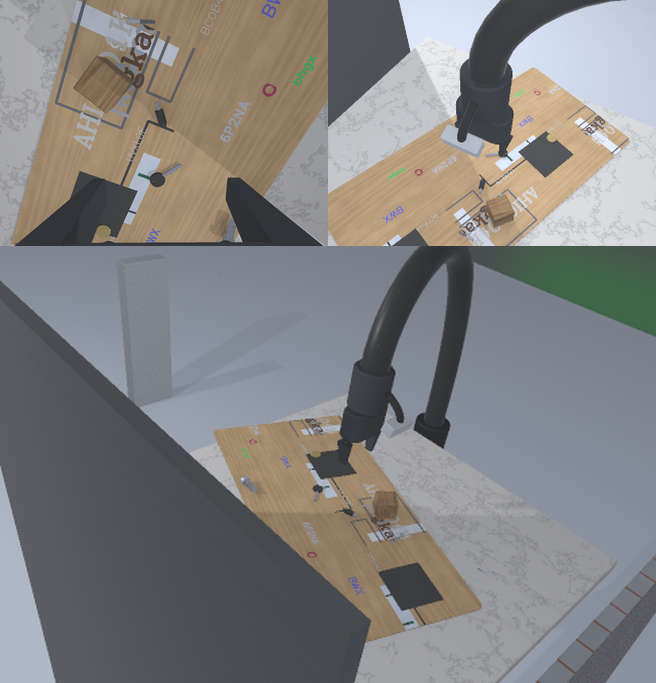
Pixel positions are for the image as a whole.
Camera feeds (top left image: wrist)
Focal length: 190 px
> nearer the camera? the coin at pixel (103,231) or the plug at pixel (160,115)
the plug
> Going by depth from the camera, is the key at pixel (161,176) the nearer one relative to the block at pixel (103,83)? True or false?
false
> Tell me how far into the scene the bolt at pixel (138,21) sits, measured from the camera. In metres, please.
about 0.211 m
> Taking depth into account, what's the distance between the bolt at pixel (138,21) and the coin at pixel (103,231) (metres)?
about 0.308 m
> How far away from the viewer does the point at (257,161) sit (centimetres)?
about 27.2 cm
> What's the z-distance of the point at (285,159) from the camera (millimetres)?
about 272 mm
